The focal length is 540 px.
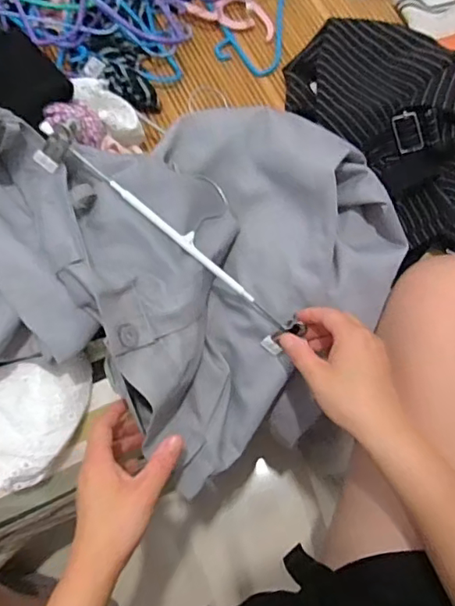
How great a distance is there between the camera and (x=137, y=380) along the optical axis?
458 millimetres

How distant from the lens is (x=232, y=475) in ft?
3.013

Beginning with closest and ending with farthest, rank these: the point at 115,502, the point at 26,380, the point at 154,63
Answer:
the point at 115,502, the point at 26,380, the point at 154,63

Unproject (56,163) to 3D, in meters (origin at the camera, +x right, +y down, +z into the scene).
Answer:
(-0.146, -0.119, 0.472)

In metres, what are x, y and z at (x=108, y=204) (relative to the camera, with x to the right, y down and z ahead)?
(-0.104, -0.086, 0.479)

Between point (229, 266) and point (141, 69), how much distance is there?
11.69 inches

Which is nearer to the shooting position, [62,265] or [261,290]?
[62,265]

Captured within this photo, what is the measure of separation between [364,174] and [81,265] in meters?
0.268

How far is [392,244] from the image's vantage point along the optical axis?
519mm

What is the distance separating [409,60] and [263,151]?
183mm

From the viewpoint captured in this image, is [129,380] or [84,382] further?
[84,382]

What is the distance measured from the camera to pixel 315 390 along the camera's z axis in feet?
1.473

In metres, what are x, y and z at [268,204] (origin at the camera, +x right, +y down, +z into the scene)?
(0.041, -0.098, 0.541)

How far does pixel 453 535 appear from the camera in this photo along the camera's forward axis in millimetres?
382

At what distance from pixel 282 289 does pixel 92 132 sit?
25.2 cm

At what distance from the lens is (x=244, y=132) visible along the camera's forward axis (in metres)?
0.544

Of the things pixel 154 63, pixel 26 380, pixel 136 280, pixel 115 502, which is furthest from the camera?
pixel 154 63

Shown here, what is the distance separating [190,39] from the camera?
0.695 meters

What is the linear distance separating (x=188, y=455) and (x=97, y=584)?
14.6 cm

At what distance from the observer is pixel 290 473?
0.913m

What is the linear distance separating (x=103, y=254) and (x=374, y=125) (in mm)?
306

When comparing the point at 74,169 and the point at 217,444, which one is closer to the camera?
the point at 74,169

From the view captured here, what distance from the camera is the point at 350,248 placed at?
51.0 centimetres
